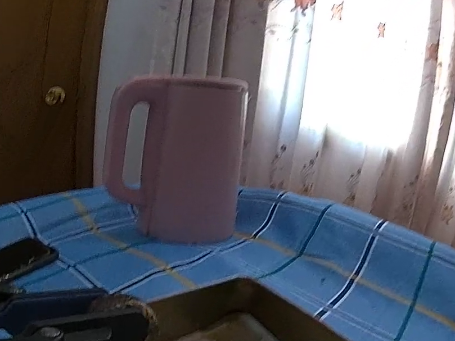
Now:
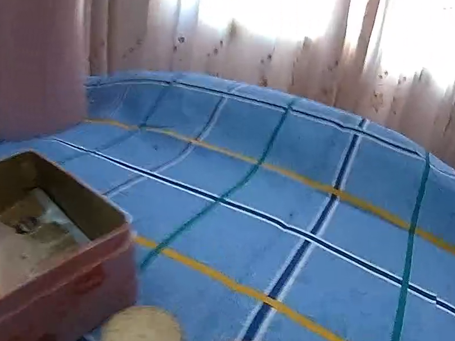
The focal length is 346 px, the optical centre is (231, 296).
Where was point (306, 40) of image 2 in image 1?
[389, 153]
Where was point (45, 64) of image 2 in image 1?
[210, 172]
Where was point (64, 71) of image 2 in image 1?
[226, 183]
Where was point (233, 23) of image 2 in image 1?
[326, 135]
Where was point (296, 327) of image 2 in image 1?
out of view
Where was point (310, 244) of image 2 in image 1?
out of view
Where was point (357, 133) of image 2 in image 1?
out of view
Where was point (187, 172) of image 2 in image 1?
[358, 309]
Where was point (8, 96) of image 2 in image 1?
[169, 196]
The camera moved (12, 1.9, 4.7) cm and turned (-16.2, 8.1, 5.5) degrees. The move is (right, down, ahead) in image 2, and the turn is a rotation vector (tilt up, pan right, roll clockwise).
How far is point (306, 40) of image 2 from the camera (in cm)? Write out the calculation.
Same point in image 1: (389, 153)
Lens distortion: too large to triangulate
Depth ~ 102.3 cm
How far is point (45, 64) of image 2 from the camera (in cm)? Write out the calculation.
Same point in image 1: (210, 172)
Lens distortion: too large to triangulate
Depth ~ 29.4 cm
